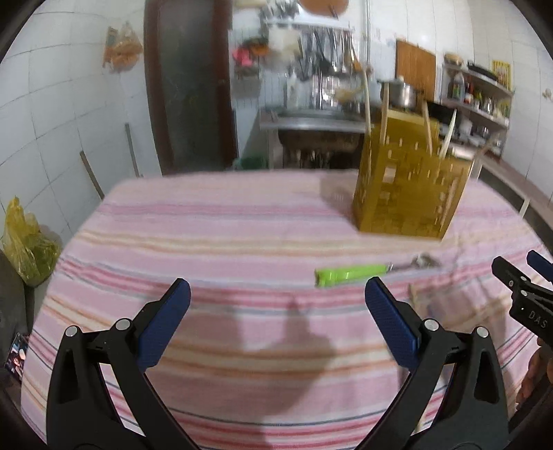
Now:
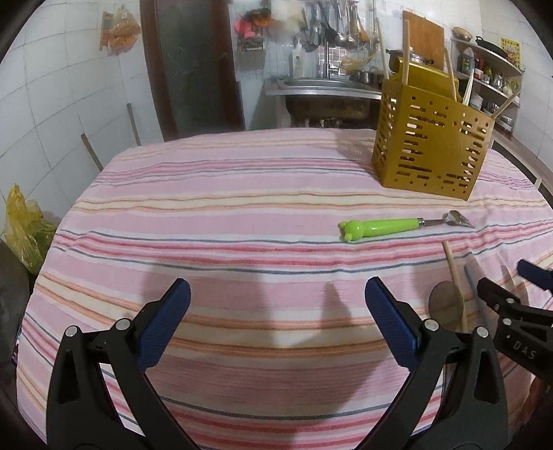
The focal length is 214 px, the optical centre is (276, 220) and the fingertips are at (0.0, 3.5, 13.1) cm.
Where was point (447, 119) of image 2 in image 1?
[421, 169]
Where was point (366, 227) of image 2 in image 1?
[338, 273]
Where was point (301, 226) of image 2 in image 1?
[283, 273]
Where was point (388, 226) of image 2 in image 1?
[359, 272]
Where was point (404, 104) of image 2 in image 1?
[381, 159]
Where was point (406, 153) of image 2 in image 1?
[382, 201]
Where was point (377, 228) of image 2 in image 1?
[348, 274]
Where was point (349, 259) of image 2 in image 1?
[322, 303]
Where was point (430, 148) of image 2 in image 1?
[405, 196]
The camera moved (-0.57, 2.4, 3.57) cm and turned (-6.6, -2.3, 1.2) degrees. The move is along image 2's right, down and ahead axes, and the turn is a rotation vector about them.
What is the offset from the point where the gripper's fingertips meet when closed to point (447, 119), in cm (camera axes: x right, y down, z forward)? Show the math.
Match in image 1: (421, 169)
Lens distortion: too large to triangulate
Depth ~ 16.1 cm
Right of the camera ~ 19.2 cm
Down from the camera ~ -11.4 cm
From the fingertips = (right, down, depth) - fingertips = (19.2, -11.4, 16.1) - (0.0, 3.5, 13.1) = (19.2, -14.9, 3.0) cm
Is that point where the fingertips would close? no
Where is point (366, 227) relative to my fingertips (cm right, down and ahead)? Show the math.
Match in image 1: (338, 273)
Lens distortion: too large to triangulate
Depth ~ 17.8 cm
Right of the camera ~ 8.0 cm
Down from the camera ~ 0.6 cm
From the fingertips = (right, down, depth) - fingertips = (8.0, 0.6, 17.8) - (0.0, 3.5, 13.1) = (8.0, -2.9, 4.7) cm
Is that point where the fingertips would close? no
